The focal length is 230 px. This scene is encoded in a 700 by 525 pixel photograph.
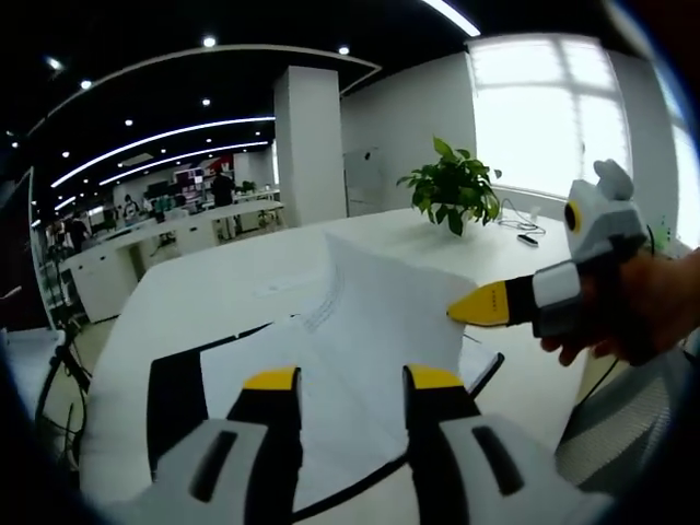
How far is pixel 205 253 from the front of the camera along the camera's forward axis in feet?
2.79

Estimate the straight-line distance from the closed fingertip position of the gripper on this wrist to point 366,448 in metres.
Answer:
0.14

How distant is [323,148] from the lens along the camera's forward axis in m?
2.70

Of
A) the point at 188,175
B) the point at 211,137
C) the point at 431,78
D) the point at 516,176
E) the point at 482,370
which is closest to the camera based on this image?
the point at 482,370

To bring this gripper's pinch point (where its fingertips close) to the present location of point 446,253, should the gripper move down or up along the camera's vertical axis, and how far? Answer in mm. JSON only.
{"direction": "up", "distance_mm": 88}

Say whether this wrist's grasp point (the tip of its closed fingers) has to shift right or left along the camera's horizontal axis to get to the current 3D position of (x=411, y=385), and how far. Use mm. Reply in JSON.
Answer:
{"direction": "right", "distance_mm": 23}

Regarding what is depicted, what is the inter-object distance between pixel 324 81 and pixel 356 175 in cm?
160.6

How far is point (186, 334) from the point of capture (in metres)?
0.35

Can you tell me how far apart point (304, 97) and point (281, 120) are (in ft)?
1.49

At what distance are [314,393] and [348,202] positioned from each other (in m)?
3.91

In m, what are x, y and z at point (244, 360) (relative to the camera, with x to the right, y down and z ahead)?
(-0.163, 0.148, 0.298)

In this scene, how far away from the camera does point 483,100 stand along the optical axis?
171.7 centimetres

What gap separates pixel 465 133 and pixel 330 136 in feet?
5.54

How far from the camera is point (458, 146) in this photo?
2170 millimetres

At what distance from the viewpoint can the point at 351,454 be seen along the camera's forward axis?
6.57 inches

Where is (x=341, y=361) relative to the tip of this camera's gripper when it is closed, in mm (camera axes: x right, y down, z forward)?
(-18, 75, 176)

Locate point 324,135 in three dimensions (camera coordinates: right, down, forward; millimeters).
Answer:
(-367, -1650, 2645)

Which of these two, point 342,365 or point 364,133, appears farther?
point 364,133

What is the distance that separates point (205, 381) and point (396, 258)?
1.851 feet

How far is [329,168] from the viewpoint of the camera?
9.360ft

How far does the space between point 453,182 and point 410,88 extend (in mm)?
2678

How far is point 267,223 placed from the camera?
15.350 ft

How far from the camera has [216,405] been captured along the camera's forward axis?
0.22 m

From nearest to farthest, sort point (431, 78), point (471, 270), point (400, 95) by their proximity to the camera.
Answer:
point (471, 270) < point (431, 78) < point (400, 95)

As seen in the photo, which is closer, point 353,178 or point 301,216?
point 301,216

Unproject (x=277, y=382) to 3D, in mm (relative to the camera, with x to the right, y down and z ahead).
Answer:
(-32, 51, 84)

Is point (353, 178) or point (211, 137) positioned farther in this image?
point (211, 137)
